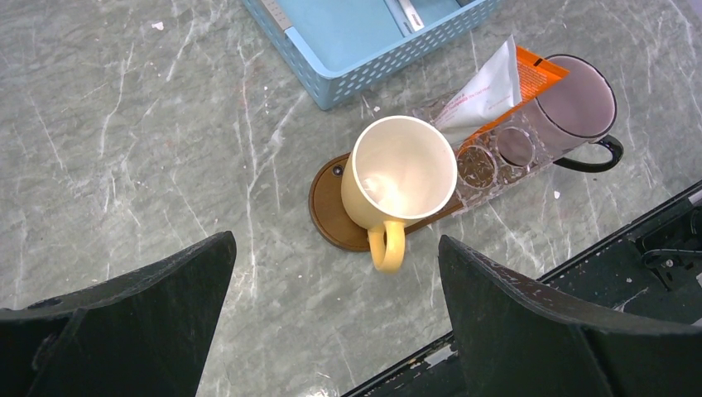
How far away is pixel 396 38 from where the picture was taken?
0.444 m

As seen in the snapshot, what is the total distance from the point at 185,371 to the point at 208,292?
26mm

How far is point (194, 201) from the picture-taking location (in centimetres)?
35.2

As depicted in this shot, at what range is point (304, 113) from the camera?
0.398 metres

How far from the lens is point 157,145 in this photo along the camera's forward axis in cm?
35.9

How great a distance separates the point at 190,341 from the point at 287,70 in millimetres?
355

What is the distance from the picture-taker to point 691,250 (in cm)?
43.3

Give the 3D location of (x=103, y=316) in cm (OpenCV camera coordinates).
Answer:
(-5.0, 2.3, 7.1)

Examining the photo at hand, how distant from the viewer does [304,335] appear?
1.116ft

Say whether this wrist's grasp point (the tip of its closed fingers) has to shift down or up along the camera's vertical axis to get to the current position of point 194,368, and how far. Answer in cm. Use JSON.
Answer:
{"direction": "down", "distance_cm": 3.6}

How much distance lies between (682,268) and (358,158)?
44.2 cm

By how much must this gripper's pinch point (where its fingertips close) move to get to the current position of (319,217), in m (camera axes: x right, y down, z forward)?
(-0.024, -0.001, 0.195)

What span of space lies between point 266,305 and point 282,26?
26.1 cm

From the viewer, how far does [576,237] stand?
16.73 inches

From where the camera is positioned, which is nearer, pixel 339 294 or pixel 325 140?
pixel 339 294

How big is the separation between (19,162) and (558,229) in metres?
0.570

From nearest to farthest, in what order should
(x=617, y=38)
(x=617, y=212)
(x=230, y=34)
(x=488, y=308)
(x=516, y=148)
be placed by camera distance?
(x=488, y=308), (x=516, y=148), (x=230, y=34), (x=617, y=212), (x=617, y=38)

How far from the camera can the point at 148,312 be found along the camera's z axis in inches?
3.42

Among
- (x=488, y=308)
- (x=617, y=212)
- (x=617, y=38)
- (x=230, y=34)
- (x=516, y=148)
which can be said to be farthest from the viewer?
(x=617, y=38)

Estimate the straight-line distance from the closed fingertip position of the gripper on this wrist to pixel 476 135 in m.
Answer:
0.211

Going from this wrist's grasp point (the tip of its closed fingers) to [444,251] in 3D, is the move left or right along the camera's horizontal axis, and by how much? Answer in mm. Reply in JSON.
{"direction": "right", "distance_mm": 44}

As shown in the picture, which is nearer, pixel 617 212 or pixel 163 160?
pixel 163 160

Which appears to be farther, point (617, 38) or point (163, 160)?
point (617, 38)

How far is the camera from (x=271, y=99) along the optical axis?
39.5 cm

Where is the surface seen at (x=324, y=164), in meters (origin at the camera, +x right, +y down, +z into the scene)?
(-0.028, -0.040, 0.387)

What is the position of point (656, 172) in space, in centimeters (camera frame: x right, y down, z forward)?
(41.1, -3.8, 47.5)

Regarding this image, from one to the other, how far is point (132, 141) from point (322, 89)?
197 mm
